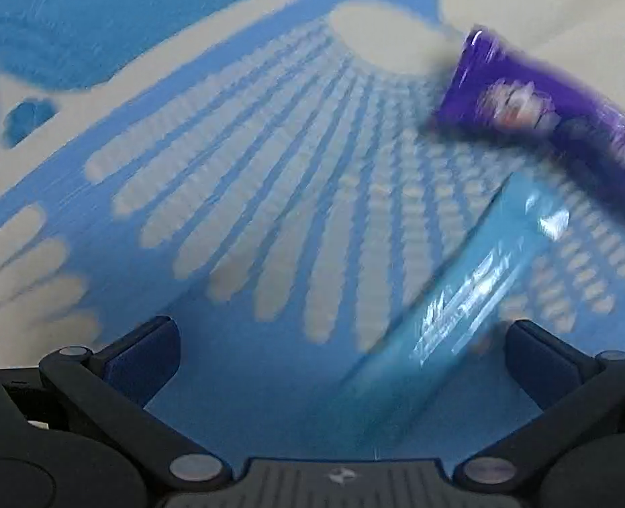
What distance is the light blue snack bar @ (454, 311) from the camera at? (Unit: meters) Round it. ~0.14 meters
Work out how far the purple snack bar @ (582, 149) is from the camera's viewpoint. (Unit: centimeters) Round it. ~13 centimeters
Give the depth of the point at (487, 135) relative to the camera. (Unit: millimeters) ~148 millimeters
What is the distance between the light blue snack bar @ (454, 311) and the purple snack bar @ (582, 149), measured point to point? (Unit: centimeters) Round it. ~6 centimeters
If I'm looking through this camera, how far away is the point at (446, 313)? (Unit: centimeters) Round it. ~14 centimeters
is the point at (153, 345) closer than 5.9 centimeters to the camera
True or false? False
